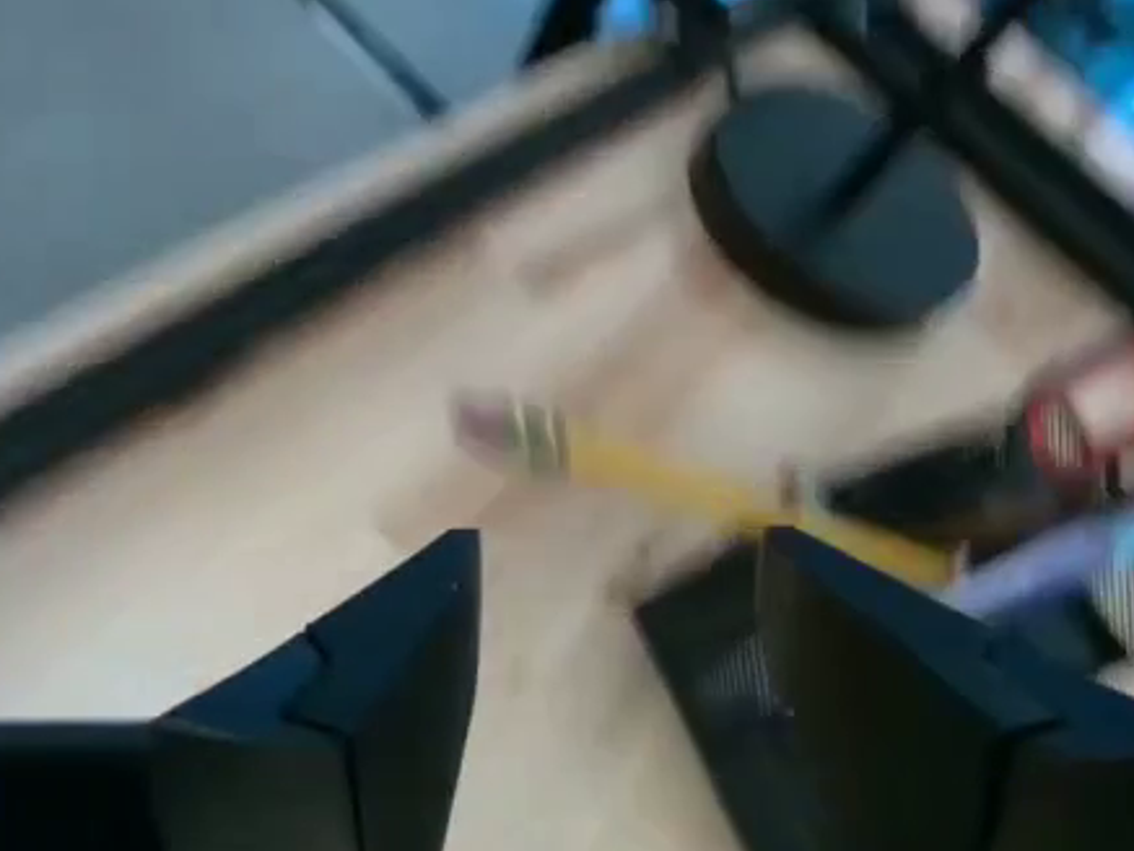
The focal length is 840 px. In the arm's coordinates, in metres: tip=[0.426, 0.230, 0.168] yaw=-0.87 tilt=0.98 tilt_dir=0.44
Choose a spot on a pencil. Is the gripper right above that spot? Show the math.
Pencil: pixel (688, 478)
Going straight down, the gripper lands at: (382, 788)
Offset right in the picture ≈ 0.101 m
Offset up in the picture ≈ 0.114 m
Picture right, in the arm's axes = (cos(yaw), sin(yaw)) = (cos(-0.87), sin(-0.87)) = (0.645, -0.764)
Picture up, in the arm's axes = (-sin(yaw), cos(yaw)) = (0.764, 0.645)
Move = offset right · picture right + offset up · picture up = 0.101 · (0.645, -0.764) + 0.114 · (0.764, 0.645) = (0.152, -0.004) m
Target = tip + move = (0.426, 0.230) + (0.152, -0.004) = (0.578, 0.226) m
Length of the move = √(0.152² + (-0.004)²) = 0.152 m
Lined up (within 0.02 m)? 0.152 ≥ 0.02, so no
